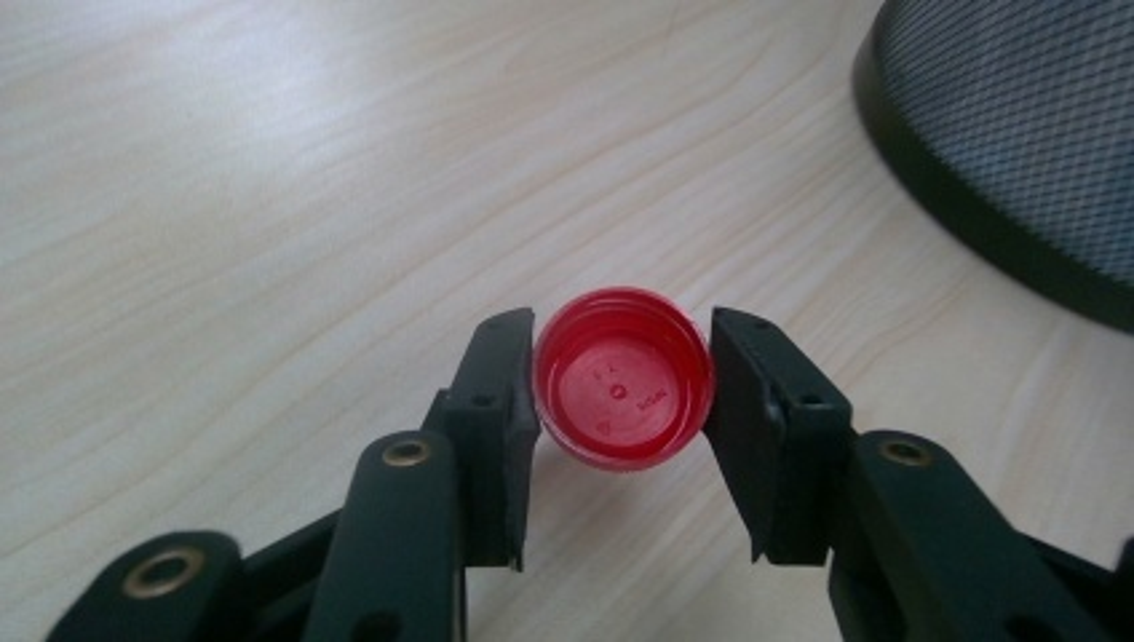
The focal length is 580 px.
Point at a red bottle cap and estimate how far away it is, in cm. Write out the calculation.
Position in the image: (621, 378)
Endpoints: (624, 287), (624, 469)
Apparent size = 469 - 287 = 182 px
Physical size: about 2.9 cm
Depth = focal length * physical size / apparent size = 580 * 2.9 / 182 = 9.2 cm
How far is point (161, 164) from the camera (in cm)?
16.3
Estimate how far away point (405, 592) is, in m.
0.051
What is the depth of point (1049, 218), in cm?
17.6
